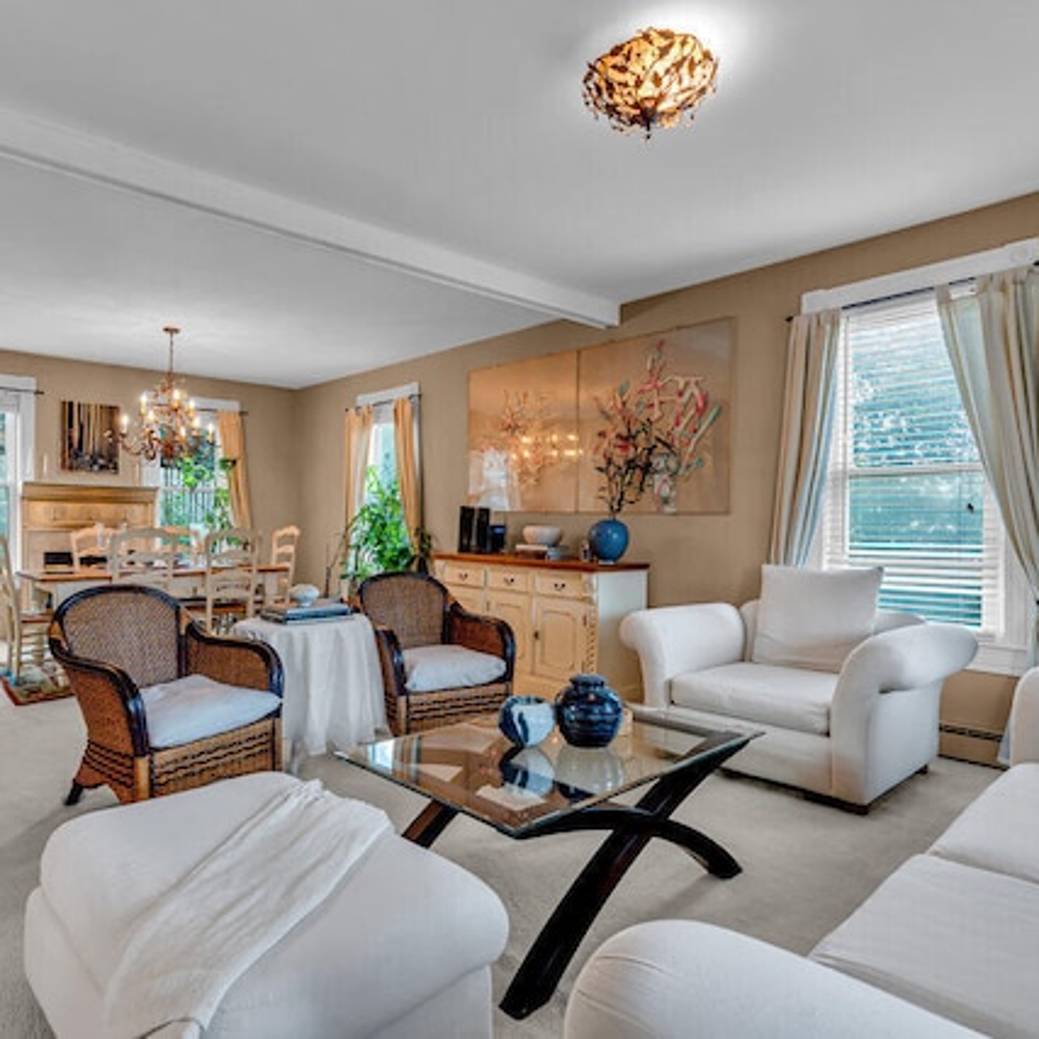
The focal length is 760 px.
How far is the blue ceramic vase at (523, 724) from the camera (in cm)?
226.0
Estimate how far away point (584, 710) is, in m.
2.260
